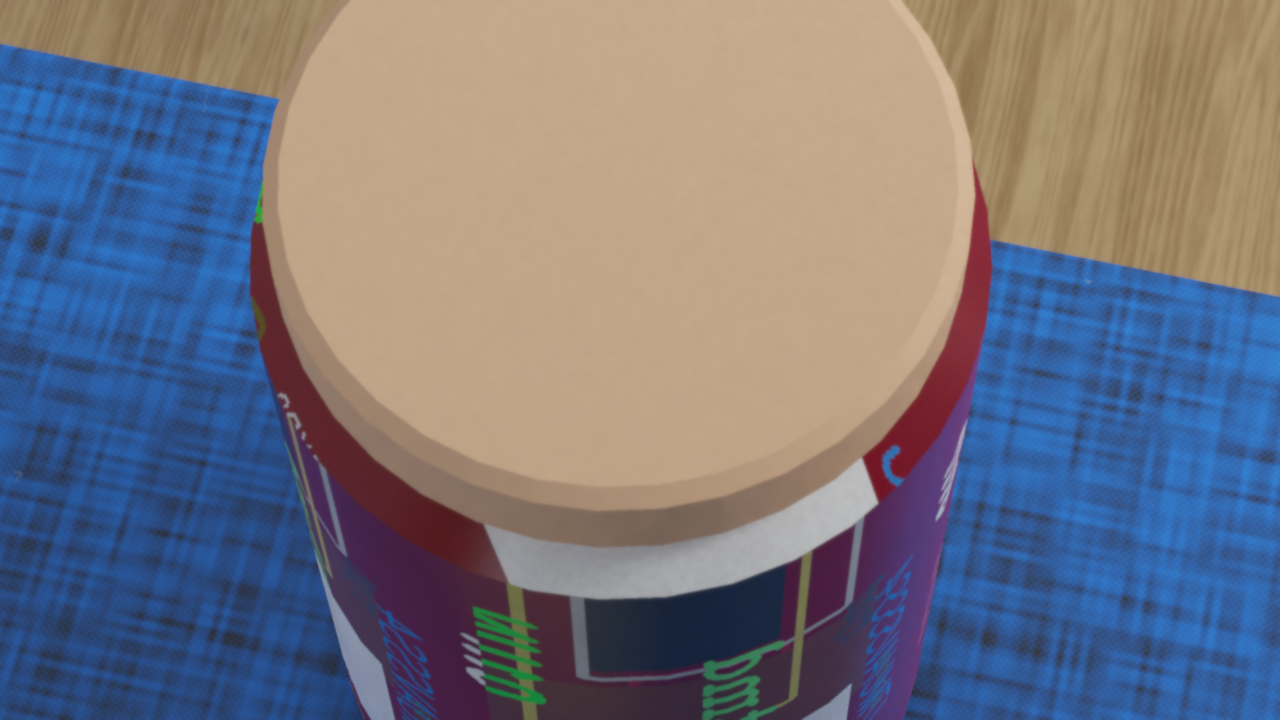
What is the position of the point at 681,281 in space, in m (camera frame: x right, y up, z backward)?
(0.005, 0.009, -0.373)

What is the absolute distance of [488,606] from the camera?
389mm

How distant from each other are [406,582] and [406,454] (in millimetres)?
33

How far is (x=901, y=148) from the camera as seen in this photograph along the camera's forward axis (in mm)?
380

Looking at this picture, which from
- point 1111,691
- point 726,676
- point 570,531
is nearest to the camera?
point 570,531

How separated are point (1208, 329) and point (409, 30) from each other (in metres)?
0.195

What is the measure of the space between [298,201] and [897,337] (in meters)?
0.070

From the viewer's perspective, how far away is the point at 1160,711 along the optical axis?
51.1 centimetres

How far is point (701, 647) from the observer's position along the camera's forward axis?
0.397m

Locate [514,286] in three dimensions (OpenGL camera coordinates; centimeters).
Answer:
(-1.4, 0.8, -37.3)

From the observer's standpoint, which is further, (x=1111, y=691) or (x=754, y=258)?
(x=1111, y=691)

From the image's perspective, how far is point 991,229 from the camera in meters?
1.444

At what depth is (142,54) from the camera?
58.43 inches

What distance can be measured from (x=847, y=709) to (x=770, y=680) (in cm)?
3.7

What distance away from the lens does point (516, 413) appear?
0.366 metres

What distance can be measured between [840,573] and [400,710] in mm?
85

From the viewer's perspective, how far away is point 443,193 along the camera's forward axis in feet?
1.240

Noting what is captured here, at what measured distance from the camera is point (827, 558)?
1.269 feet

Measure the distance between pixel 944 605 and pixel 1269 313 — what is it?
2.91 inches

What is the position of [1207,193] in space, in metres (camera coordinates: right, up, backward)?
(0.247, 0.073, -1.450)

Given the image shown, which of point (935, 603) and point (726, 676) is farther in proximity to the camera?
point (935, 603)

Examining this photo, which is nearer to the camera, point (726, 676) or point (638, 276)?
point (638, 276)

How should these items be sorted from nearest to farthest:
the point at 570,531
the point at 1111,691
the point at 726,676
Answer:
the point at 570,531 → the point at 726,676 → the point at 1111,691
